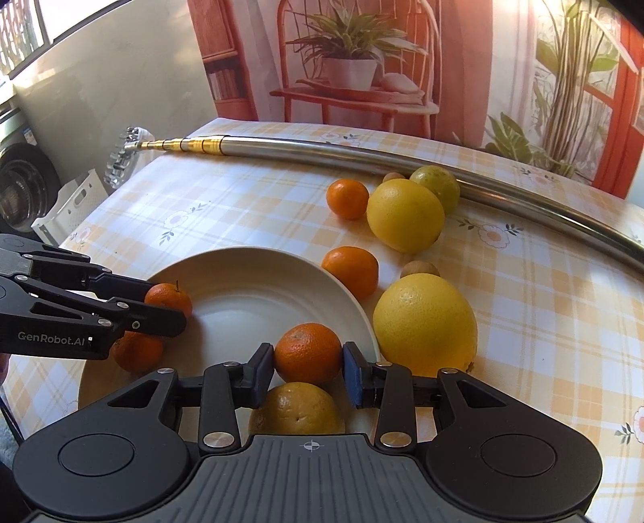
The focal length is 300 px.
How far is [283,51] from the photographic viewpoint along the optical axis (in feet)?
2.030

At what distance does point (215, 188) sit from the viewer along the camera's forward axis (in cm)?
33.6

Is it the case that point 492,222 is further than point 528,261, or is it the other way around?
point 492,222

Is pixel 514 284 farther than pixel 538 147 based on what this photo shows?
No

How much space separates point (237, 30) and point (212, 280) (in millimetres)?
816

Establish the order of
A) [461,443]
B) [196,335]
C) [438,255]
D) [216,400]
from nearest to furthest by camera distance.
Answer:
[461,443] < [216,400] < [196,335] < [438,255]

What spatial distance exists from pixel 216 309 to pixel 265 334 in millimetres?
45

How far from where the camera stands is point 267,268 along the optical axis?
0.696ft

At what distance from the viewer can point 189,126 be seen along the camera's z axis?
43.10 inches

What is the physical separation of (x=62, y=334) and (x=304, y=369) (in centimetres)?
11.0

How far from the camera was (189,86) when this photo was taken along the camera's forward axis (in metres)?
0.958

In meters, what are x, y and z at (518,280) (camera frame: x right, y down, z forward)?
(0.166, -0.001, 0.197)

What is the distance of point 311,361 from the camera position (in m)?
0.127

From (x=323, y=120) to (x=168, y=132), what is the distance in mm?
767

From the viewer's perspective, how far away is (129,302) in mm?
152

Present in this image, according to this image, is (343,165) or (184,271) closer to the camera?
(184,271)

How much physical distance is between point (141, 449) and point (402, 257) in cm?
21.7

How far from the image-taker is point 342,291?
0.591 ft

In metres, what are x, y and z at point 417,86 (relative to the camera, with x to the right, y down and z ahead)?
(0.241, -0.436, 0.536)

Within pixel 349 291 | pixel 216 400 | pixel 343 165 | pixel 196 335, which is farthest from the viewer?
pixel 343 165

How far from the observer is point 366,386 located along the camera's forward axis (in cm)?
9.6

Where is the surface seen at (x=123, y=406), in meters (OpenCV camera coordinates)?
(-0.052, 0.035, 0.067)

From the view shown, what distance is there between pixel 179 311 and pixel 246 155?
10.57 inches
